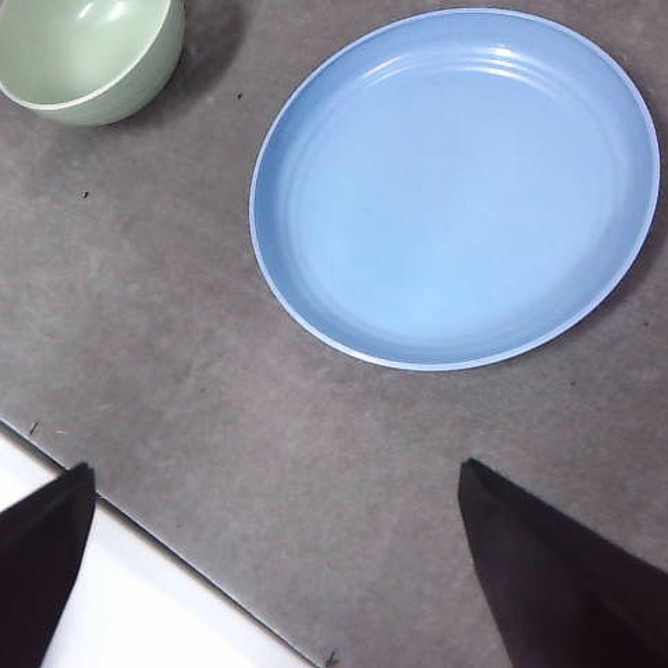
Operator: Should a rope on the bowl near 88,57 be pulled rightwards to centre it in the frame?
Robot: yes
Operator: Taking min over x of the image's centre point and the bowl near 88,57, which would be picked, the object or the centre?
Robot: the object
